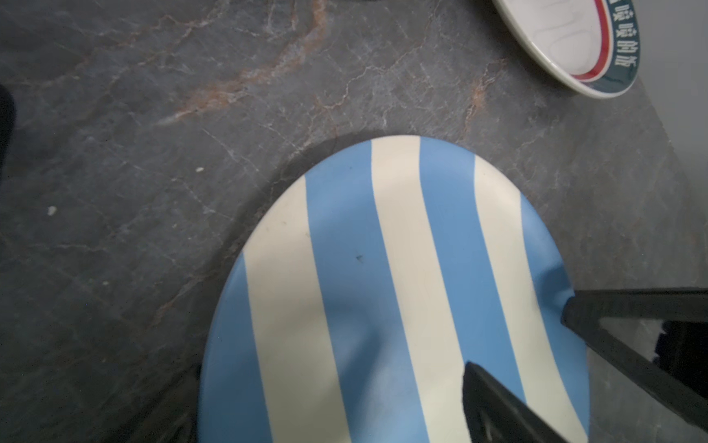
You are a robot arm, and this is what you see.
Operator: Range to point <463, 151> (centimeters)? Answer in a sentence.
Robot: The distance from the camera to point <463, 151> is 15.3 cm.
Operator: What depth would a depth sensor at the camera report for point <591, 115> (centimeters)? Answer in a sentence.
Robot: From the viewpoint of this photo, point <591, 115> is 24.7 cm away.
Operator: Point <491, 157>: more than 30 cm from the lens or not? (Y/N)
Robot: N
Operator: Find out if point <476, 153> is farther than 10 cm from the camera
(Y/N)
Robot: Y
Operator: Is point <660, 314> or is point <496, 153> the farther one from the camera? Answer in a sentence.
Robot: For point <660, 314> versus point <496, 153>, the deeper object is point <496, 153>.
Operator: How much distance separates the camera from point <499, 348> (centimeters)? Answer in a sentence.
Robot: Seen from the camera, point <499, 348> lies at a depth of 14.6 cm.
